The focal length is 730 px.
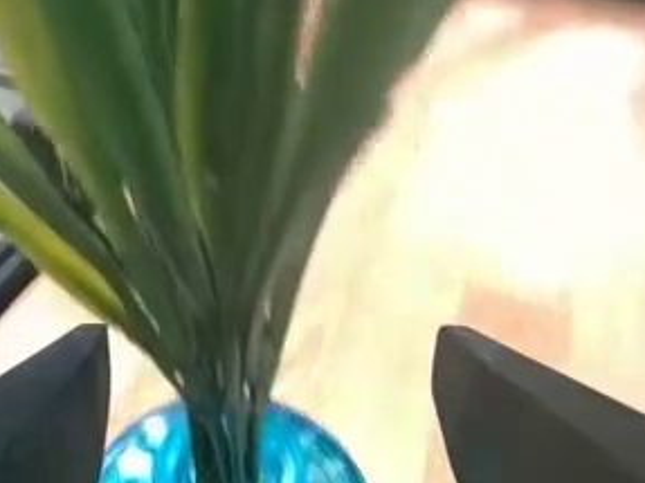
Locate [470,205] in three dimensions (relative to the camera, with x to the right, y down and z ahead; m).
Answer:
(0.077, -0.019, 0.407)

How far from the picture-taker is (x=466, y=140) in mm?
458

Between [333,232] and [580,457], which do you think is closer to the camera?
[580,457]

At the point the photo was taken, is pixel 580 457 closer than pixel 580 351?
Yes

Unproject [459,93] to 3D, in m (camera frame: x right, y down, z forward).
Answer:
(0.089, -0.099, 0.503)

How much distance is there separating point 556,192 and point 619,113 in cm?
11.3

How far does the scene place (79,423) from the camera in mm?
81

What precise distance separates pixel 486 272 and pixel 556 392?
0.28 metres

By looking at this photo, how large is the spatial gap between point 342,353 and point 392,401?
0.097ft

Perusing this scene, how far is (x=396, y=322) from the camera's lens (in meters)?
0.33

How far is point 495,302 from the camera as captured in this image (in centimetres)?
34.9

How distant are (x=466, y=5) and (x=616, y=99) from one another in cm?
16.4

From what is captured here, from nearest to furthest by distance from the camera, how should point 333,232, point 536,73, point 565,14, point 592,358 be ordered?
point 592,358
point 333,232
point 536,73
point 565,14

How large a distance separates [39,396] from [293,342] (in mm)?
243

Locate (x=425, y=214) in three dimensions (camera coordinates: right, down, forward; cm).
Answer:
(5.2, -1.4, 39.6)

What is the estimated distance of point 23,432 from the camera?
0.07 metres

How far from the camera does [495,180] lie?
42.6 cm

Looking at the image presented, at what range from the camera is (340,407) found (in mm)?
292

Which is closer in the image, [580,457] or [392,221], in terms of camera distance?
[580,457]

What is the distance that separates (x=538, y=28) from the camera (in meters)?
0.60

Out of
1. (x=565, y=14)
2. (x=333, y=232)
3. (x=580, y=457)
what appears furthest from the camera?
(x=565, y=14)

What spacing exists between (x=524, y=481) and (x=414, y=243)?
292 millimetres

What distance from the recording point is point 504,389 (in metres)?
0.09
